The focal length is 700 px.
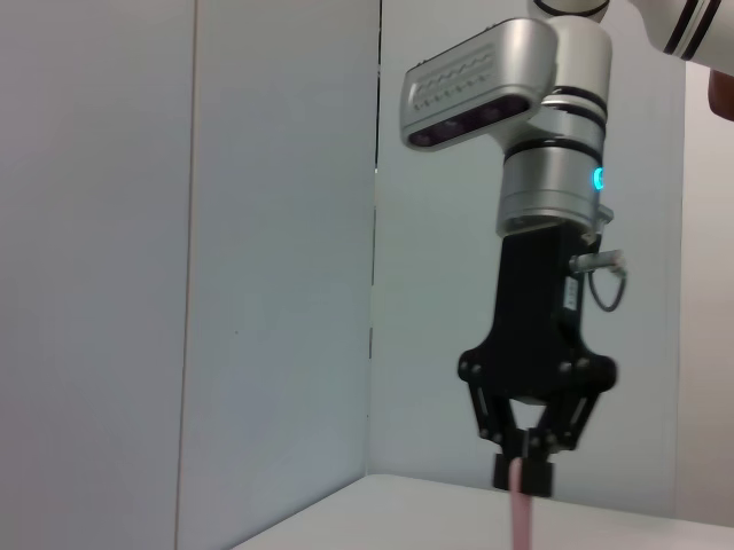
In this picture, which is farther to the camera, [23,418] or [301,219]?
[301,219]

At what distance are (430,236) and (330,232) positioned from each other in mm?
161

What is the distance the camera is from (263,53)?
0.74 meters

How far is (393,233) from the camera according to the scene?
0.98 metres

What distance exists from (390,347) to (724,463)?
129.6cm

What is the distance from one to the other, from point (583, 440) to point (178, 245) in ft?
1.85

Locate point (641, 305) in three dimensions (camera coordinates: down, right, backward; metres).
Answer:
(0.035, 0.348, -0.866)

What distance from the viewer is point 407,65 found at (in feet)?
3.25

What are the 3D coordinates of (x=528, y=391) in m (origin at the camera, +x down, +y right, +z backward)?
(0.064, 0.094, -0.392)

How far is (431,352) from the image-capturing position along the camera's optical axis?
0.96 m

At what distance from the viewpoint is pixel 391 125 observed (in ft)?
3.26

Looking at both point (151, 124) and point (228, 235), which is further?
point (228, 235)

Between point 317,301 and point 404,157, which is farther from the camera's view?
point 404,157

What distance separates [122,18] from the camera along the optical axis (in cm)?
55.9

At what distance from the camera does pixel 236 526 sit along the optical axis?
2.302 feet

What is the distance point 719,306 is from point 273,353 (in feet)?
4.93

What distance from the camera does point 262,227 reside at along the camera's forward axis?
737 mm
